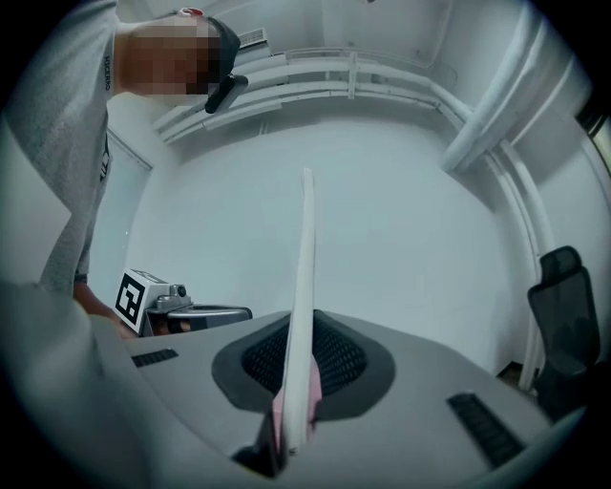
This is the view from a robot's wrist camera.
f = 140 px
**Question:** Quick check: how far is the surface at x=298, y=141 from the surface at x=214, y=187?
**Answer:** roughly 800 millimetres

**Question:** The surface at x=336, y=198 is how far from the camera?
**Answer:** roughly 882 millimetres

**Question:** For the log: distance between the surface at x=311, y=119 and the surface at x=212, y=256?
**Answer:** roughly 1481 millimetres

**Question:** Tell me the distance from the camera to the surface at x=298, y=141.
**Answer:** roughly 1070 millimetres

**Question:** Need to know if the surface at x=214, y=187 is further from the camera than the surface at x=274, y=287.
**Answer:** yes

